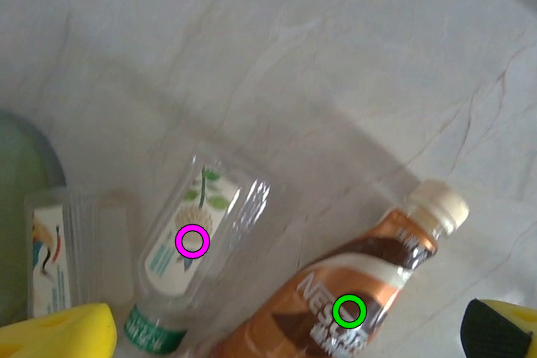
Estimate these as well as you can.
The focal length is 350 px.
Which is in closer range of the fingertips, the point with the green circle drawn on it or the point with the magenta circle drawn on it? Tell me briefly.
The answer is the point with the green circle drawn on it.
